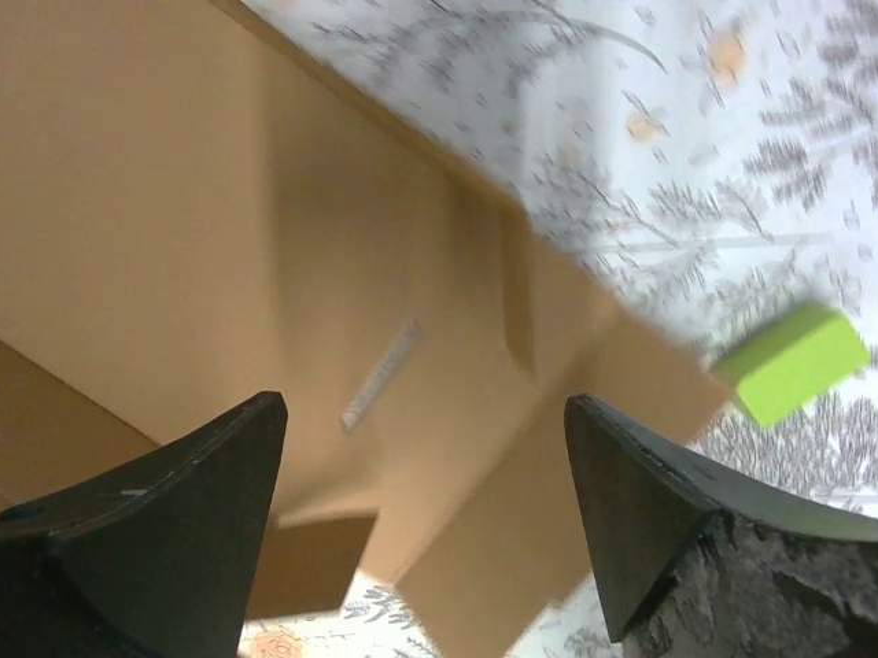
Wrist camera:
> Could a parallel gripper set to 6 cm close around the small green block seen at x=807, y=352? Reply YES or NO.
YES.
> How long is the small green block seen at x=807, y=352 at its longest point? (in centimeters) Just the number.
5.1
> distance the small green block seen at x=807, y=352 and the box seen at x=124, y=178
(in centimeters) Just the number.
29.1
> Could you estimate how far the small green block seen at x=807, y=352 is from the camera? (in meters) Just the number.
0.235
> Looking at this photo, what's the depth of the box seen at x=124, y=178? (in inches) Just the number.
9.9
